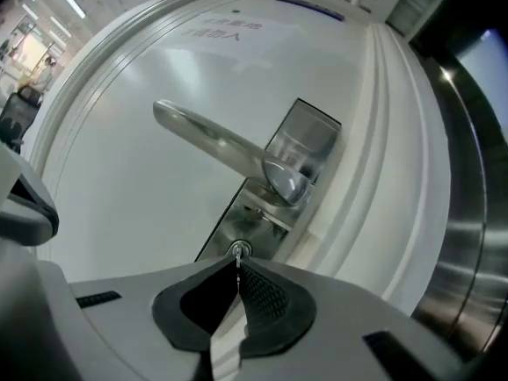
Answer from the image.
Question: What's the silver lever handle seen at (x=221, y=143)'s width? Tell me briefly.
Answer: The silver lever handle seen at (x=221, y=143) measures 20 mm across.

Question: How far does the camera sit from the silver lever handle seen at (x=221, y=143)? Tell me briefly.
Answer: The camera sees the silver lever handle seen at (x=221, y=143) at a depth of 79 mm.

